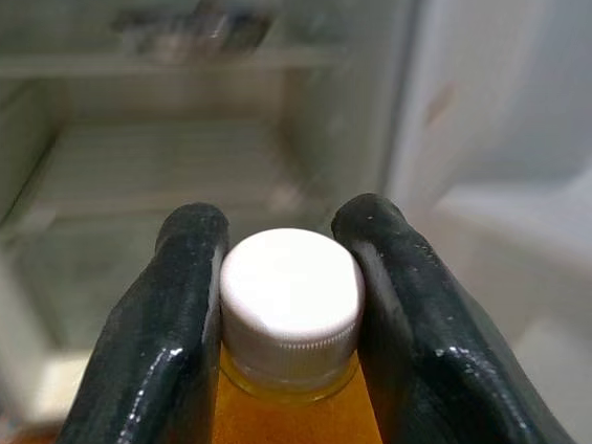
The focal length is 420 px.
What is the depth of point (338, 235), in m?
0.091
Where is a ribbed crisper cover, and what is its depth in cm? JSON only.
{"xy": [292, 284], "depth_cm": 7.5}
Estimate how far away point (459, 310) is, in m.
0.061
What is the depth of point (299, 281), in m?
0.075
